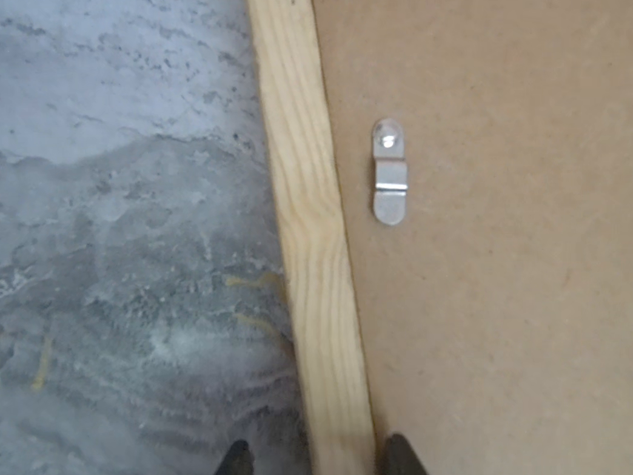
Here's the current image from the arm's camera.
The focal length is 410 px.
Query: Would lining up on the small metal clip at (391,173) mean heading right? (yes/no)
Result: yes
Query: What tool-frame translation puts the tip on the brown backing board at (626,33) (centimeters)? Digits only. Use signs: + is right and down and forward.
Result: [8.8, -8.2, 6.1]
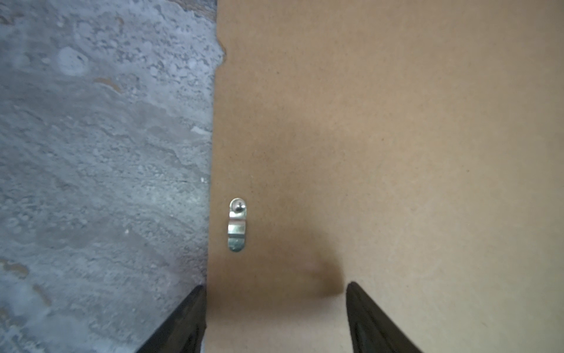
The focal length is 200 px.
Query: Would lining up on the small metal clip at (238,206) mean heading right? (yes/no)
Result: no
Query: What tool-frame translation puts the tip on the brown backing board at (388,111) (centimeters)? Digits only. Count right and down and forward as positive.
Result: [5.7, -7.3, 3.9]
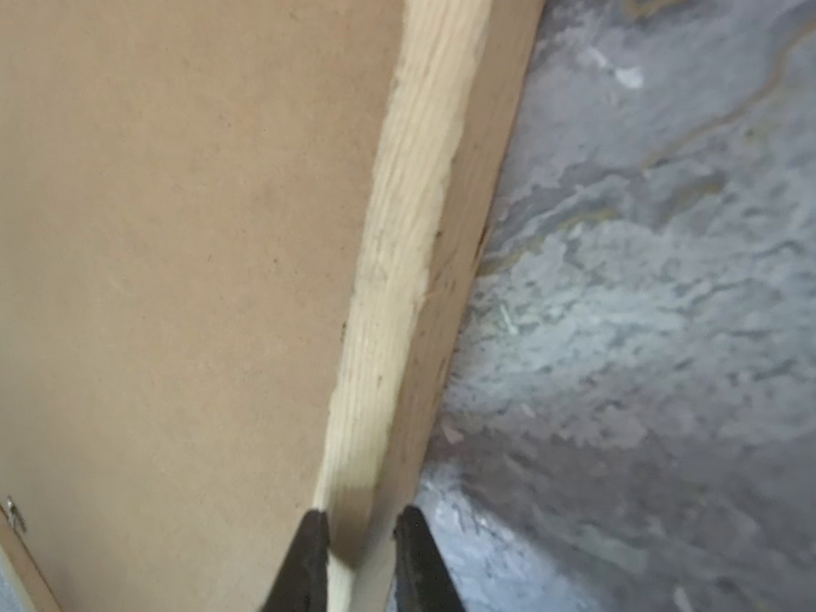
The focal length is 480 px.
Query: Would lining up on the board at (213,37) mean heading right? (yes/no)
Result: no
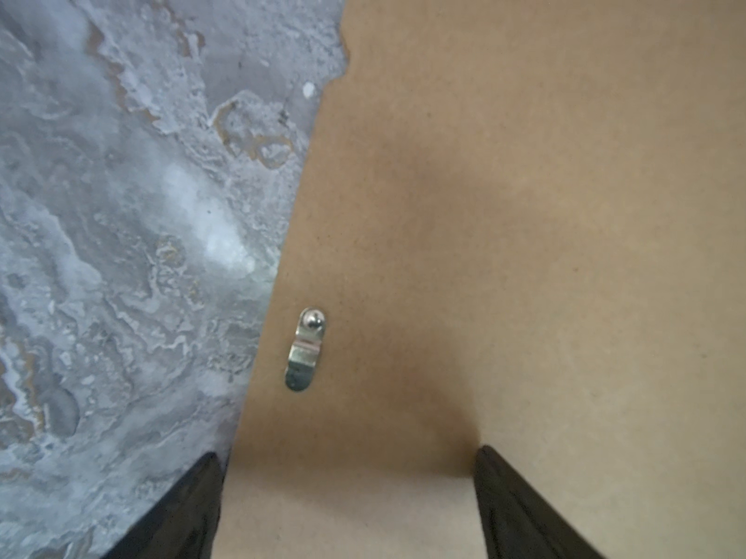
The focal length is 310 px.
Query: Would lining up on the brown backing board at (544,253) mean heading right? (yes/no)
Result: yes
